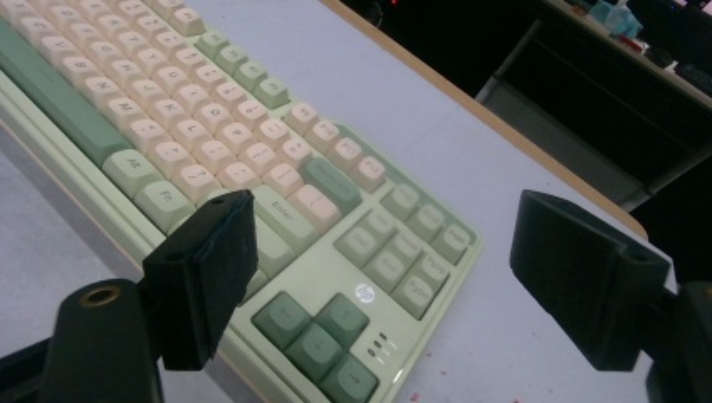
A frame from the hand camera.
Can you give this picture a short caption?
A green and cream HP keyboard sits on a pale desk in front of a black gripper.
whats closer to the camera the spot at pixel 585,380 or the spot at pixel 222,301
the spot at pixel 222,301
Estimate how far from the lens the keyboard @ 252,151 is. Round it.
20 centimetres
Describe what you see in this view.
I see a light green keyboard with cream and green keys on a pale desk, with the two black jaws of a gripper in the foreground and a darker area with another desk in the background.
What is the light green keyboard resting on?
It is resting on a pale desk.
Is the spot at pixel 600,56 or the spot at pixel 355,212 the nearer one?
the spot at pixel 355,212
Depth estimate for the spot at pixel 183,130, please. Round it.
19 centimetres
